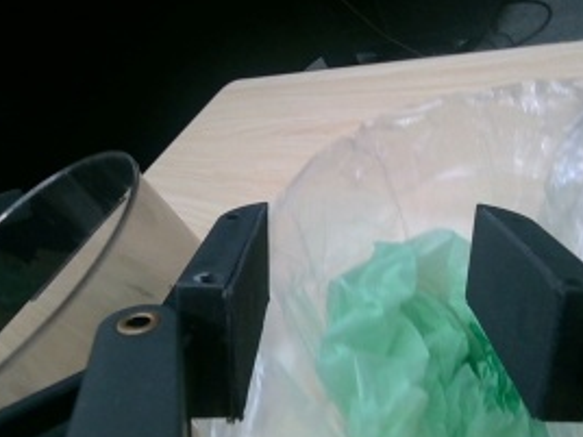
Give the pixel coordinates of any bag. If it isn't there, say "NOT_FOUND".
(407, 344)
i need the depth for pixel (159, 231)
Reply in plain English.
The photo places pixel (159, 231) at a depth of 0.249 m.
